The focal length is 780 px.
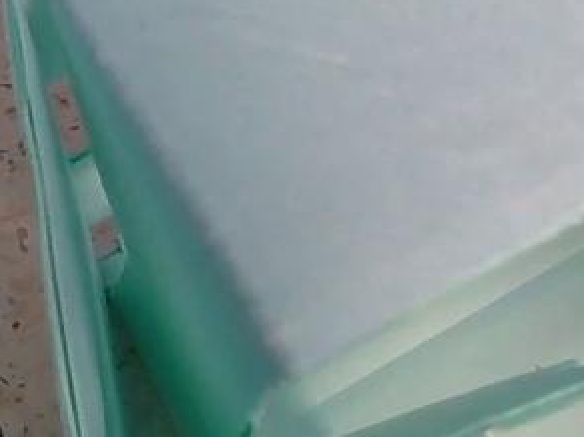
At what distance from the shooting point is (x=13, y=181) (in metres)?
0.153

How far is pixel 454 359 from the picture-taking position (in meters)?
0.165

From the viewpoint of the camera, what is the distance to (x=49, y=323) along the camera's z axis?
0.485 ft

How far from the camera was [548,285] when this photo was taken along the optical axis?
0.173m

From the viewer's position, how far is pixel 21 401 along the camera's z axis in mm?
144

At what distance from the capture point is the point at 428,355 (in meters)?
0.164
